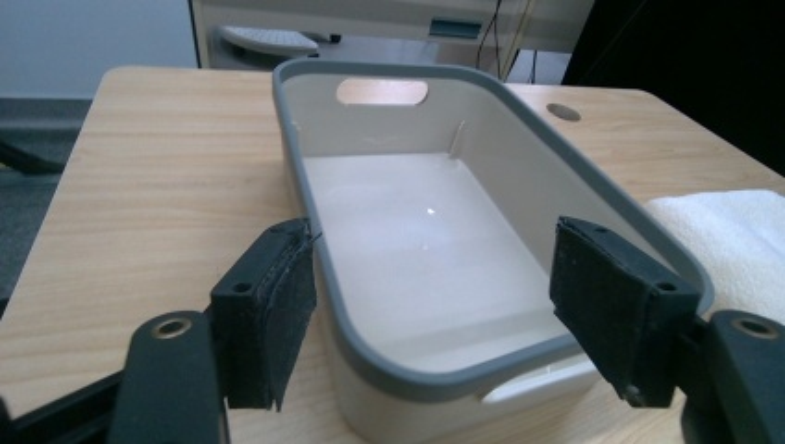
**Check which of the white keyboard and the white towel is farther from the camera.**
The white keyboard.

